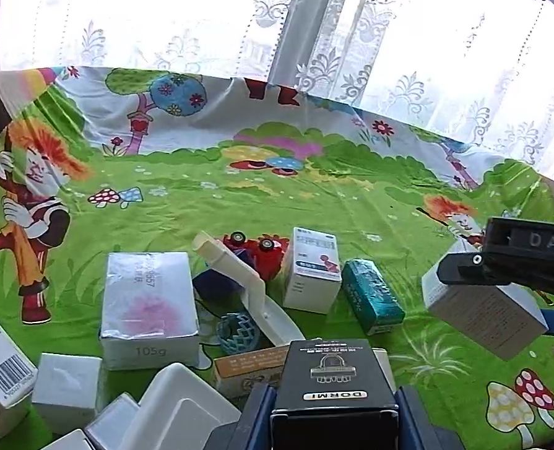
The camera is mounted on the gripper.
Depth estimate for the spot at x=127, y=328, please. In mm, please. No need to be exact. Spell it out. two hundred twenty-five millimetres
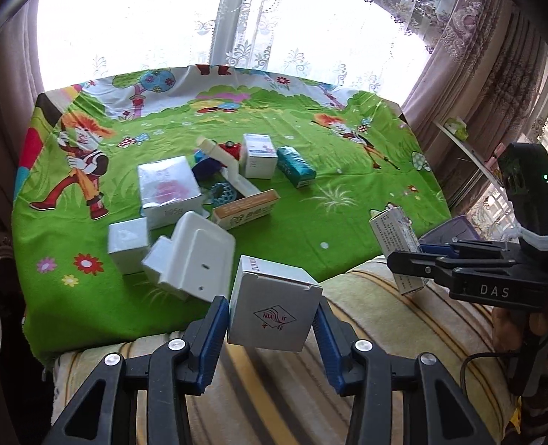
Depth estimate for the spot at x=241, y=357, please. In mm, please. No need to be exact. Spell it out. one hundred thirty-two millimetres
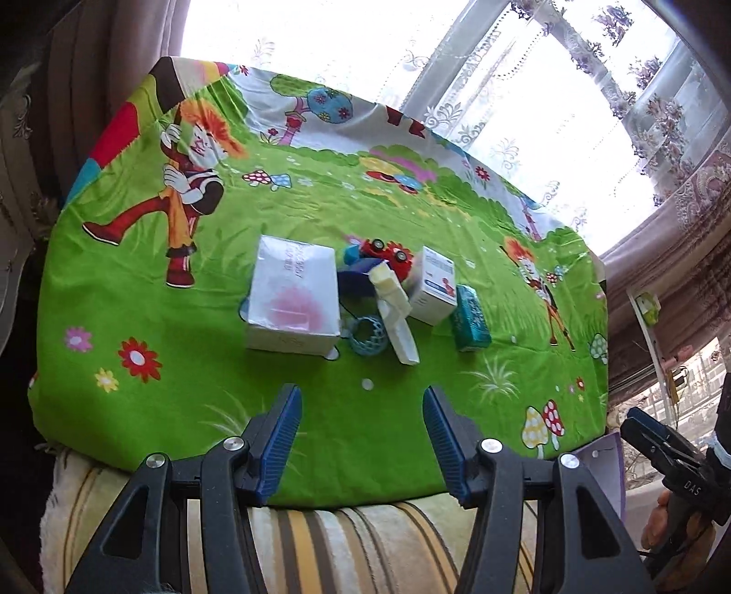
Depth estimate for the spot at x=183, y=309, please. In mm, please. No need to be exact. Spell it out. one hundred ninety millimetres
